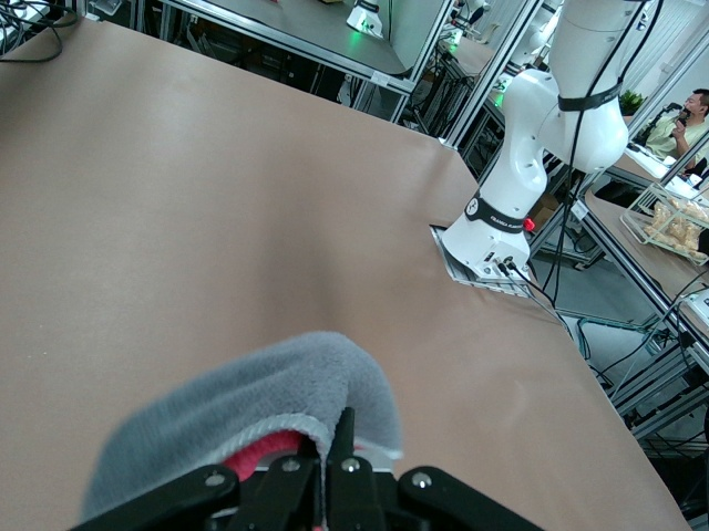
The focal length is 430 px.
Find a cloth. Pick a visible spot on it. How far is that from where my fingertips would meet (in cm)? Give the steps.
Where the fingertips would meet: at (330, 432), depth ≈ 16.4 cm
Cloth: at (294, 386), depth ≈ 15.1 cm
Ahead = object depth − fingertip depth = 15.1 − 16.4 = -1.3 cm
Right of the fingertips ≈ -1.2 cm
Down from the fingertips ≈ -2.1 cm
Total distance = √(ahead² + right² + down²) = √((-1.3)² + (-1.2)² + (-2.1)²) = 2.7 cm
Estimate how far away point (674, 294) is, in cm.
144.5
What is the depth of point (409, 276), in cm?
86.5
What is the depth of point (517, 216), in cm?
91.3
